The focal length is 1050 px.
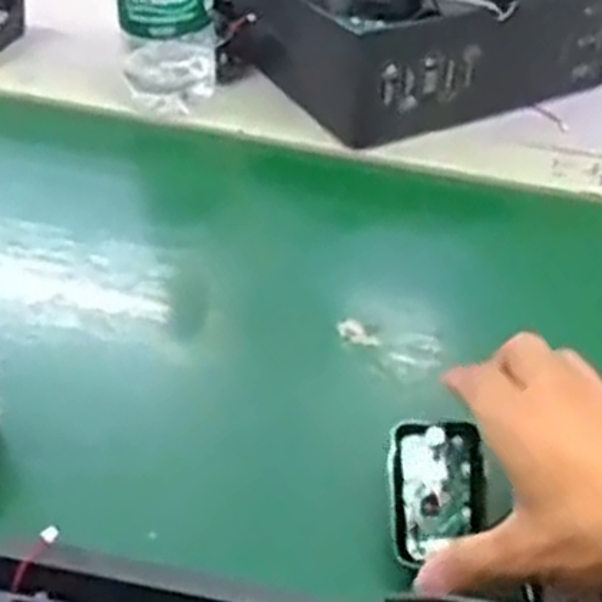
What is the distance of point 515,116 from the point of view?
79.1 cm

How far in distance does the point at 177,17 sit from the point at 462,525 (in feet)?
1.343

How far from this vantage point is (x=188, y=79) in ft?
2.568

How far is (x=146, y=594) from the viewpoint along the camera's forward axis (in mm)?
388

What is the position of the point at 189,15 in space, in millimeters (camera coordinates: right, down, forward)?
(-76, -197, 722)

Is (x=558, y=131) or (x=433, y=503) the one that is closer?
(x=433, y=503)

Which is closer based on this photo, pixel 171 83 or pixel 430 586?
pixel 430 586

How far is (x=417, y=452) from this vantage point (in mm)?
504

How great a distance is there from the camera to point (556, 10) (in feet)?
2.487

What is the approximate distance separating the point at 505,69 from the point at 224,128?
0.213m

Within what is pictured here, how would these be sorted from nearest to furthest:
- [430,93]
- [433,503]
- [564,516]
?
[564,516] → [433,503] → [430,93]

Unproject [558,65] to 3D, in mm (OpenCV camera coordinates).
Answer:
(198, -182, 793)

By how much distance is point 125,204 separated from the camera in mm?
756

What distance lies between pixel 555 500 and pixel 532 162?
1.247 ft

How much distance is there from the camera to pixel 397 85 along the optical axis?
0.715 metres

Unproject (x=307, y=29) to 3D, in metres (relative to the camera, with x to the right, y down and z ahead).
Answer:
(0.005, -0.189, 0.724)

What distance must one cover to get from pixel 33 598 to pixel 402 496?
17.9 centimetres

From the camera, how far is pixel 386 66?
70.4 centimetres

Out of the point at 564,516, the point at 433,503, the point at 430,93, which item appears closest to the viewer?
the point at 564,516

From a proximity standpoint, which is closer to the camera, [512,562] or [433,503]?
[512,562]

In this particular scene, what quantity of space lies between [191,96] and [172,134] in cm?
5.2

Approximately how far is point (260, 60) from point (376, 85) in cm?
14.2

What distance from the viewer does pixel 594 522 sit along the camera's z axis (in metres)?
0.393
